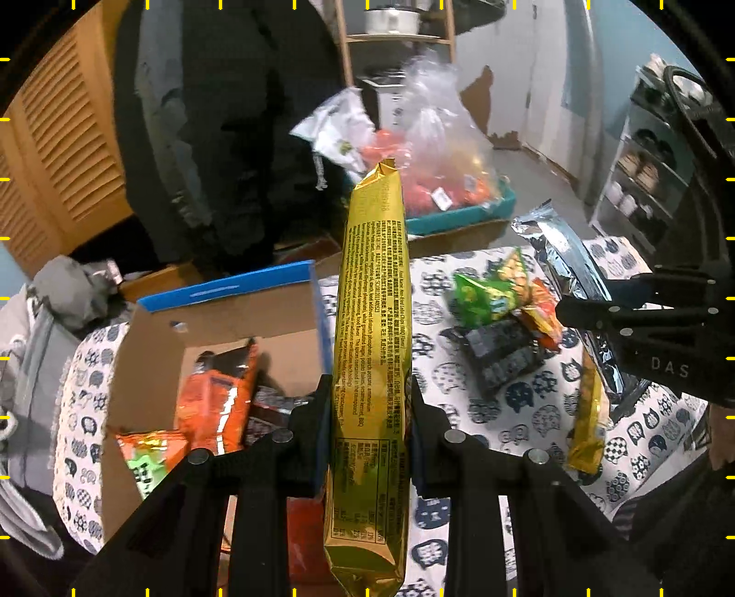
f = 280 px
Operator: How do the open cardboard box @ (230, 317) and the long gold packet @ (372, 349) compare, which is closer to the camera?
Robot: long gold packet
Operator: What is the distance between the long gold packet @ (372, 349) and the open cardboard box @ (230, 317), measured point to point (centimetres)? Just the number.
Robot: 25.4
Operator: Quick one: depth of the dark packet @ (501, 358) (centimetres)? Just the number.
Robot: 27.8
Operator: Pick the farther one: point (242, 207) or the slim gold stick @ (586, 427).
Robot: point (242, 207)
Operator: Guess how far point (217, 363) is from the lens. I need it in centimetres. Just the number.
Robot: 25.0
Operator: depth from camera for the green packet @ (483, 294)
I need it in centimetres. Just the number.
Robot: 31.2
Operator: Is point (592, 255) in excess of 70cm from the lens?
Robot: No.
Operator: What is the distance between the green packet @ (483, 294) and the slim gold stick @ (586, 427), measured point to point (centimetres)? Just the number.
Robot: 20.7
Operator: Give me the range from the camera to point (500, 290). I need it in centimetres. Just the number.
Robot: 30.8
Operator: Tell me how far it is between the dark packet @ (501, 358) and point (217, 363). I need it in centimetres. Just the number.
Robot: 29.6
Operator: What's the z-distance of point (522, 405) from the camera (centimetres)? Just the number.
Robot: 27.7
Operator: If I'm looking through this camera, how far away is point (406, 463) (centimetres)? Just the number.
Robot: 8.8
